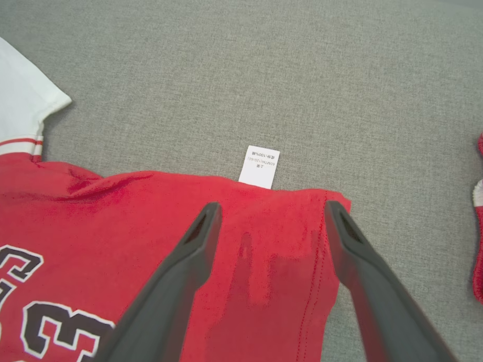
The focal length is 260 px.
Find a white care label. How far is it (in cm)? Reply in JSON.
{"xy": [261, 160], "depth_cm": 20.6}
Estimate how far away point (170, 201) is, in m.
0.190
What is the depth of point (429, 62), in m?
0.234
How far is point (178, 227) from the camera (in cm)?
18.4
